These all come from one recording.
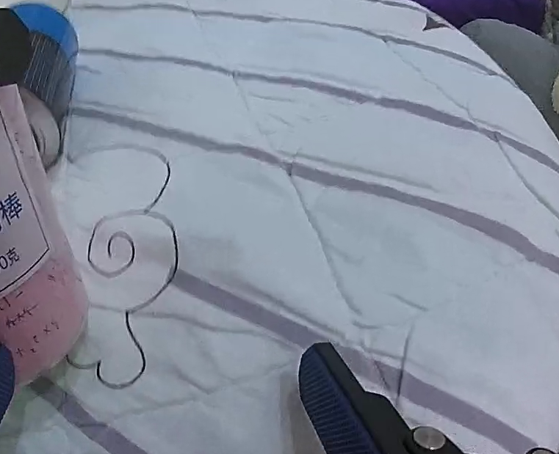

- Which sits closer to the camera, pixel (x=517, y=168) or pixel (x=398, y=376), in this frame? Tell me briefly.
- Closer: pixel (x=398, y=376)
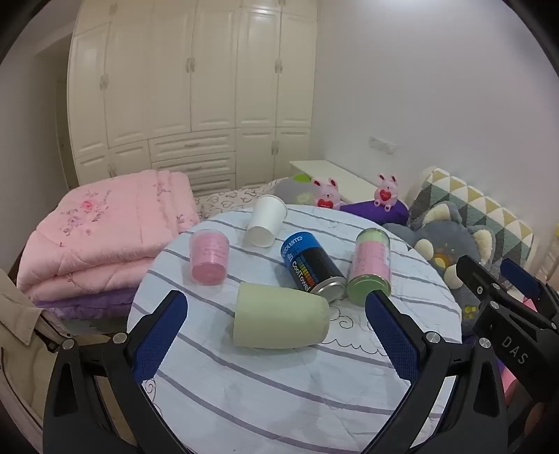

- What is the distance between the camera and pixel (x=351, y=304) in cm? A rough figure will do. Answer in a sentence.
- Pixel (x=351, y=304) sits about 29cm away.
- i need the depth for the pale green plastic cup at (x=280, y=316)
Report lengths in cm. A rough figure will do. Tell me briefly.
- Close to 21cm.
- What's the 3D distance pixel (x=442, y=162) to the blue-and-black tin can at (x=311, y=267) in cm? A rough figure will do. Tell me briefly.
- Straight line: 113cm.
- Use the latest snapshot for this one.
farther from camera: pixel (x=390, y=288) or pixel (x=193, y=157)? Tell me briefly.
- Pixel (x=193, y=157).
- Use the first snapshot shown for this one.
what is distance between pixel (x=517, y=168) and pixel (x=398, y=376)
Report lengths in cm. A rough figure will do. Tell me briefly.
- About 11cm.
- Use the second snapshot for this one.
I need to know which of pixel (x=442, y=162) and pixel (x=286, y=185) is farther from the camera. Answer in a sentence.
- It would be pixel (x=286, y=185).
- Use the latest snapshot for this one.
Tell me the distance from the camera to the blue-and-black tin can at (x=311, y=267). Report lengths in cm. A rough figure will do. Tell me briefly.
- 28cm from the camera.
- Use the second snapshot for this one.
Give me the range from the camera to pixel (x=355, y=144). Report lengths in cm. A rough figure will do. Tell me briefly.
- Roughly 152cm from the viewpoint.
